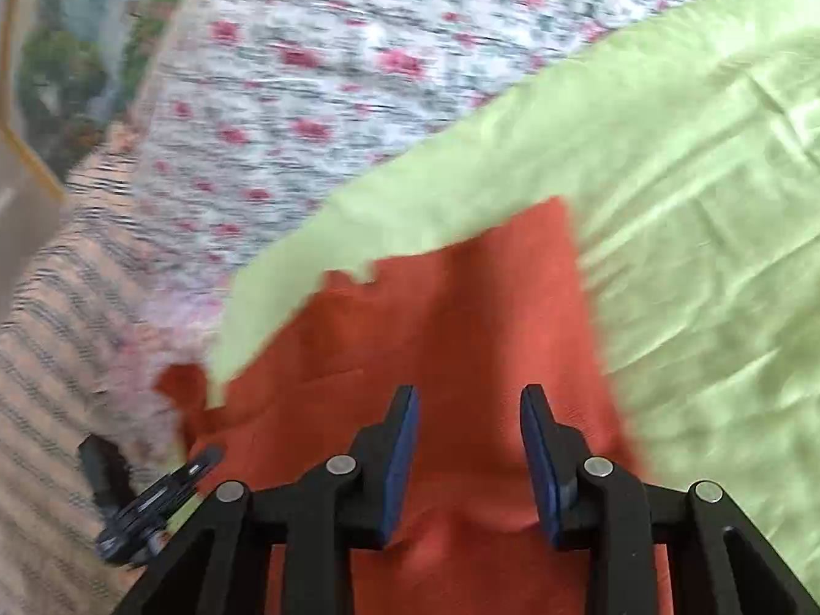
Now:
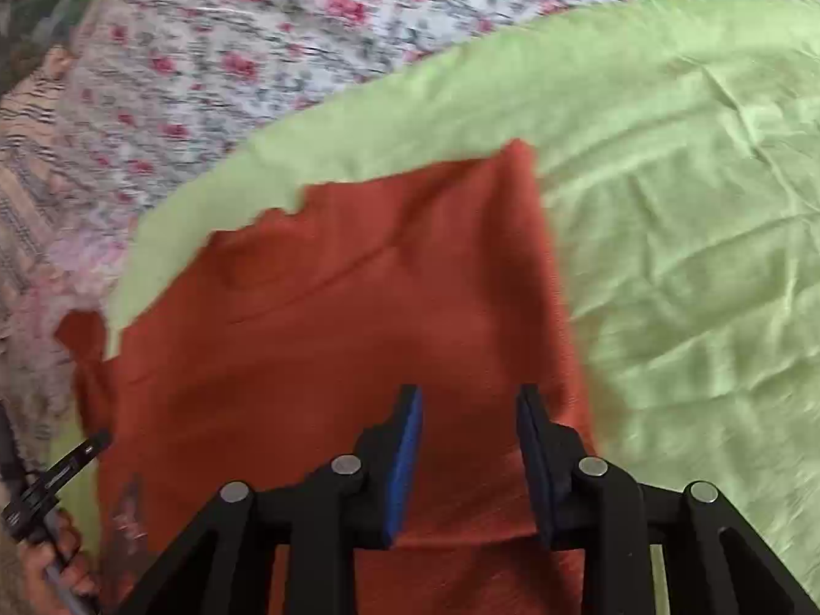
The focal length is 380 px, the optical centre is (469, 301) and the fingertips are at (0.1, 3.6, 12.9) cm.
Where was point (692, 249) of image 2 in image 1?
[758, 267]
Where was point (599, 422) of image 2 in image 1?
[678, 442]
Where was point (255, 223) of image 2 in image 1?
[350, 274]
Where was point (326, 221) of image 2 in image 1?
[422, 270]
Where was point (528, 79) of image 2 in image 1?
[589, 112]
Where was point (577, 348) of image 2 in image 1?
[660, 373]
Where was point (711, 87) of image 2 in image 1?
[758, 92]
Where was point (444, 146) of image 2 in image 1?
[523, 190]
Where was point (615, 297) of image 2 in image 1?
[693, 321]
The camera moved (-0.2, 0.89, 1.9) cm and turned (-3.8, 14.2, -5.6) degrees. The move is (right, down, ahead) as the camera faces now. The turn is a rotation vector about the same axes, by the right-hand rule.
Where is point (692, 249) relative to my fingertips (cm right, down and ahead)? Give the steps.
Match in image 1: (758, 267)
Lens distortion: too large to triangulate
Depth ≈ 15.4 cm
Right of the camera ≈ 10.4 cm
Down from the camera ≈ -2.5 cm
From the fingertips = (right, down, depth) - fingertips = (10.4, -2.5, 15.4) - (0.1, 3.6, 12.9) = (10.3, -6.1, 2.5) cm
Between the fingers? no
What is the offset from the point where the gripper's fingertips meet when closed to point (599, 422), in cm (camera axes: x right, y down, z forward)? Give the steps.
Match in image 1: (678, 442)
Lens distortion: too large to triangulate
Depth ≈ 13.5 cm
Right of the camera ≈ 5.0 cm
Down from the camera ≈ 4.7 cm
From the fingertips = (right, down, depth) - fingertips = (5.0, 4.7, 13.5) - (0.1, 3.6, 12.9) = (4.9, 1.1, 0.6) cm
Between the fingers? maybe
